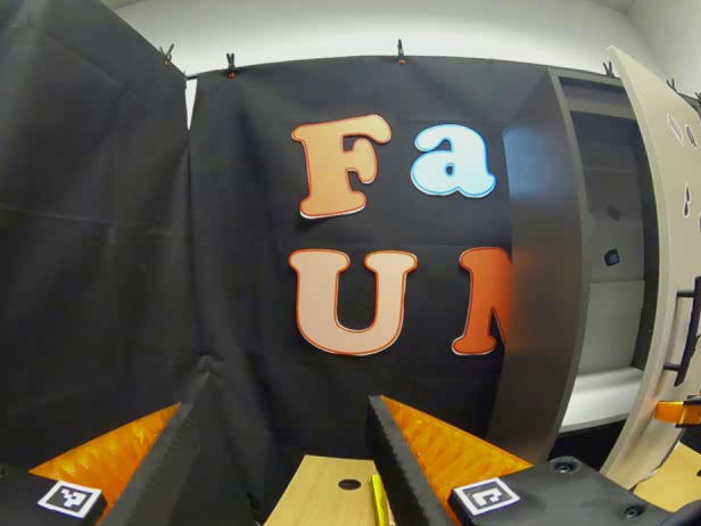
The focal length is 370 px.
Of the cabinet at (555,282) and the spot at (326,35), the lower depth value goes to the cabinet at (555,282).
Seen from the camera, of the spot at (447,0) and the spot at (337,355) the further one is the spot at (447,0).
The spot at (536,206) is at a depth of 66.8 centimetres.
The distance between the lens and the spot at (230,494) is 91.0 centimetres.
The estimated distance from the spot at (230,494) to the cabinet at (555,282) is 113.3 centimetres.
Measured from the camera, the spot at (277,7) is 170.9 centimetres away.
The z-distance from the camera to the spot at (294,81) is 104.4 centimetres.
